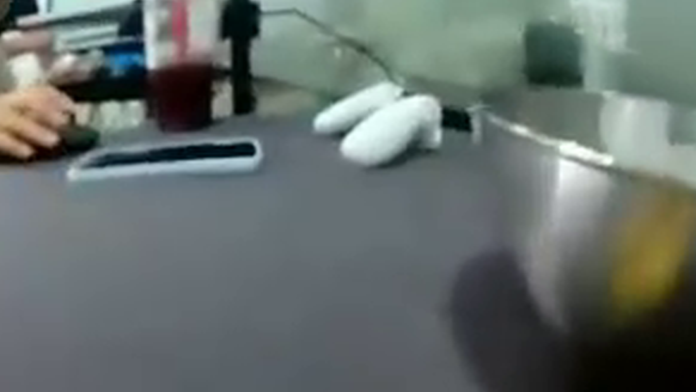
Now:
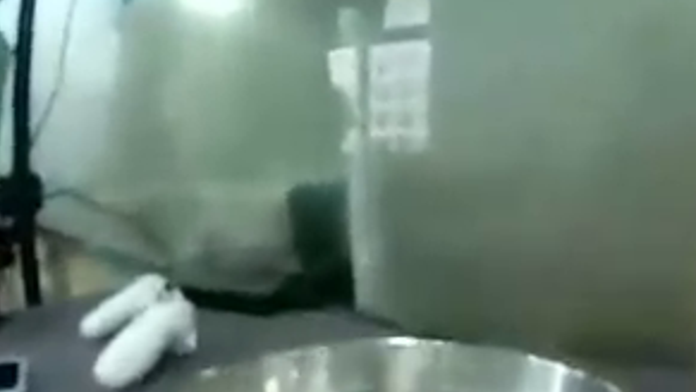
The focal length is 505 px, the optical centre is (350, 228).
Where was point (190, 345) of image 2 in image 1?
[435, 140]
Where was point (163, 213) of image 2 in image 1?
[379, 50]
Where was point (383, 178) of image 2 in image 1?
[618, 20]
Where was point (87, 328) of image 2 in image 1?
[319, 124]
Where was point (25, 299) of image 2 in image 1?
[235, 114]
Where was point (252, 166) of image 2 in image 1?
[481, 2]
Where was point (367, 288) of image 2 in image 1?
hidden
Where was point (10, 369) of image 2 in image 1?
[244, 146]
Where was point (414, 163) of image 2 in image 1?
[649, 8]
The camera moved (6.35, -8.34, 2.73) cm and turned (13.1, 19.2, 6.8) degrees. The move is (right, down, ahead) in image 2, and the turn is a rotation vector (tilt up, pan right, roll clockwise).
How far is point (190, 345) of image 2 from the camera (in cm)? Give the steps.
Same point in image 1: (435, 140)
Lens distortion: too large to triangulate
Estimated depth ≈ 44.7 cm
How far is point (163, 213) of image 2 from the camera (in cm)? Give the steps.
Same point in image 1: (379, 50)
Lens distortion: too large to triangulate
Estimated depth ≈ 90.3 cm
